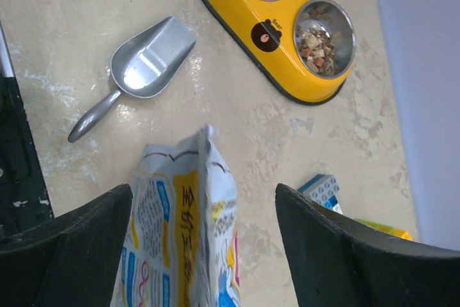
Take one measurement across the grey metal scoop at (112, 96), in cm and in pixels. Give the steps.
Real size ≈ 23.2 cm
Opposite edges: (68, 141), (184, 25)
Apparent size = √((184 − 68)² + (141 − 25)²) = 164 px
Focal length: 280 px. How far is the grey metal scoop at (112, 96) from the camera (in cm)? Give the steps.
Depth = focal length × real size ÷ apparent size = 280 × 23.2 ÷ 164 = 39.6 cm
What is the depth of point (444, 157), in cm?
57.7
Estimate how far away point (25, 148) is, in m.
0.36
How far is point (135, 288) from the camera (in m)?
0.27
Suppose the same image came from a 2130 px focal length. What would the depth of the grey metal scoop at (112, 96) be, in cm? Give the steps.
Depth = focal length × real size ÷ apparent size = 2130 × 23.2 ÷ 164 = 301.3 cm
